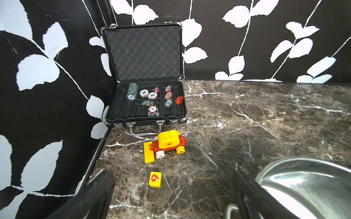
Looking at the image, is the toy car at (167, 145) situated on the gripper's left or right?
Easy: left.
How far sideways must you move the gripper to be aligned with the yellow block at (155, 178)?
I'd say 44 mm left.
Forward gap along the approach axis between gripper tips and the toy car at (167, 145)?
209 mm forward.
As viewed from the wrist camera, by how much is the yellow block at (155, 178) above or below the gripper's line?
A correction of 216 mm down.
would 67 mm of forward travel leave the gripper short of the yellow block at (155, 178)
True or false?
True
